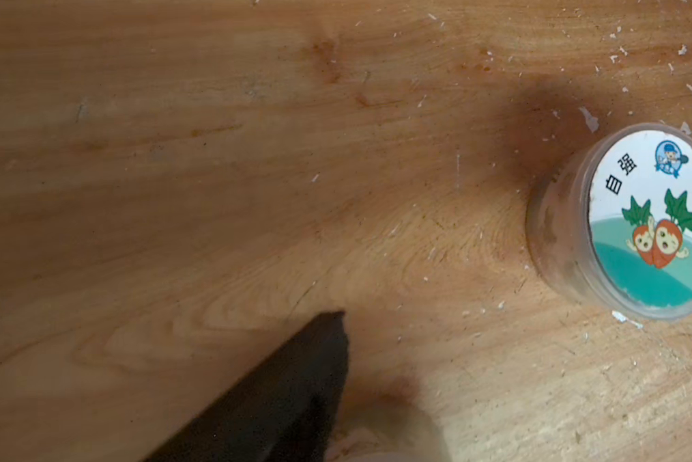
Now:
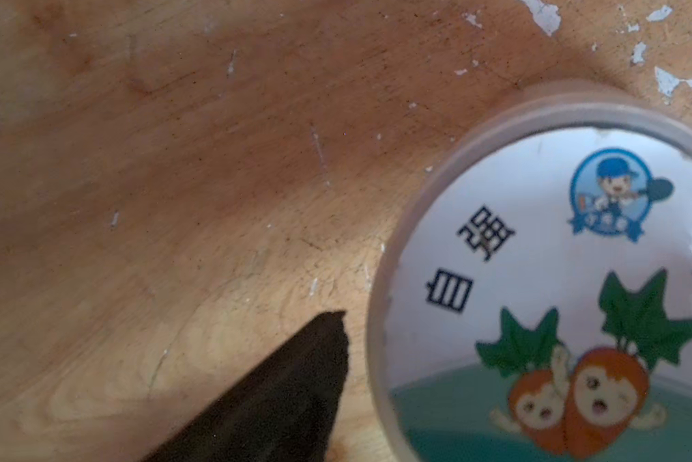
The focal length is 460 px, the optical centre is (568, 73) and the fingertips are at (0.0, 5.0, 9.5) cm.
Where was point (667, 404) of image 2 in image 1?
[689, 248]
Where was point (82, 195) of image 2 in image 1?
[299, 157]
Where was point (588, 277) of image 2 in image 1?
[660, 189]
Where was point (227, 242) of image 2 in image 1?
[384, 210]
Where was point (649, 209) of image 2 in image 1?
[680, 166]
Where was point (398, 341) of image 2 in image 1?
[594, 201]
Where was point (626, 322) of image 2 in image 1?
[673, 210]
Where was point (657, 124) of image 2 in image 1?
[682, 139]
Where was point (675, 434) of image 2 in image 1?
[691, 262]
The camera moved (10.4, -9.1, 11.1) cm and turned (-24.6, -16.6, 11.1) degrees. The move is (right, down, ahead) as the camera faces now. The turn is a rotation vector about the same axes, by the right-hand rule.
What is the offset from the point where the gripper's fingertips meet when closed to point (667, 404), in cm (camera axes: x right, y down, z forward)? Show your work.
Same point in image 1: (689, 248)
Lens distortion: small
With the camera's turn undone = (689, 248) rotated by (24.6, 16.6, -11.1) degrees = (852, 10)
Shift in y = 10 − 404 = -394 px
Pixels from centre = 10 − 73 = -63 px
Depth = (focal length × move down − pixels from centre × move ahead) / shift = (460 × (-9.1) − (-63) × 11.1) / (-394) = (-4186 − (-699.3)) / (-394) = -3486.7 / (-394) = 8.8 cm
Right of the camera ≈ 1.9 cm
Down from the camera ≈ 6.0 cm
From the fingertips = (right, down, depth) − fingertips = (1.9, 6.0, 8.8) − (0.0, 5.0, 9.5) = (1.9, 1.0, -0.7) cm
Between the fingers? yes
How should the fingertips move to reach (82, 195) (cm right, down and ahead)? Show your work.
Same point in image 1: (299, 157)
Lens distortion: small
With the camera's turn undone = (299, 157) rotated by (24.6, 16.6, -11.1) degrees = (457, -9)
Shift in x = 457 − 82 = 375 px
Pixels from centre = 457 − 568 = -111 px
Depth = (focal length × move right − pixels from centre × move ahead) / shift = (460 × 10.4 − (-111) × 11.1) / 375 = (4784 − (-1232.1)) / 375 = 6016.1 / 375 = 16.0 cm
Right of the camera ≈ -17.0 cm
Down from the camera ≈ 4.0 cm
From the fingertips = (right, down, depth) − fingertips = (-17.0, 4.0, 16.0) − (0.0, 5.0, 9.5) = (-17.0, -1.0, 6.5) cm
Between the fingers? no
